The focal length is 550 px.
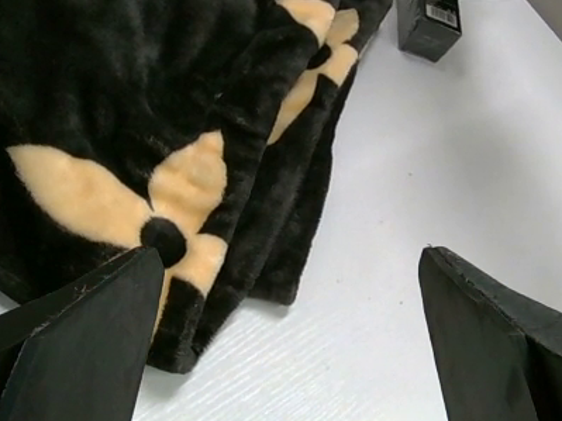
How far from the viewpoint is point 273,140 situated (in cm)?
37.5

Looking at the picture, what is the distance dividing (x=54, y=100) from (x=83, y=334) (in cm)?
23.0

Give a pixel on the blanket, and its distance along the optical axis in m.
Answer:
(137, 62), 0.336 m

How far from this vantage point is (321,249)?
0.375m

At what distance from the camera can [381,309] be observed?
14.62 inches

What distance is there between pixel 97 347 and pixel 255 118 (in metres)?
0.256

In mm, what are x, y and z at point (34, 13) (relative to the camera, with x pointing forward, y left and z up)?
(320, 142, 114)

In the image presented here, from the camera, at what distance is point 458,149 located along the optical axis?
0.464 meters

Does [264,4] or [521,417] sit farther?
[264,4]

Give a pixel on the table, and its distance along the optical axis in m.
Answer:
[489, 175], 0.464 m

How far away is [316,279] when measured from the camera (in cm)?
36.4

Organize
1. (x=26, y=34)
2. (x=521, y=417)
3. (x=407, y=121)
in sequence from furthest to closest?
(x=407, y=121) > (x=26, y=34) > (x=521, y=417)

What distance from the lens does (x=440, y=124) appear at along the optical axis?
47.0 cm

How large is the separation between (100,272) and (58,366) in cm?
3.2

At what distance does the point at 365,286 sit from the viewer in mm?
375

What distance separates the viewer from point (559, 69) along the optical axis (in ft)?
1.883

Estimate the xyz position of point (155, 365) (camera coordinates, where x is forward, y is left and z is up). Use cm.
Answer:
(29.2, 6.5, -8.1)

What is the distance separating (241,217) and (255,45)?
123 mm

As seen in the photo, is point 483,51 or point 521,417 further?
point 483,51
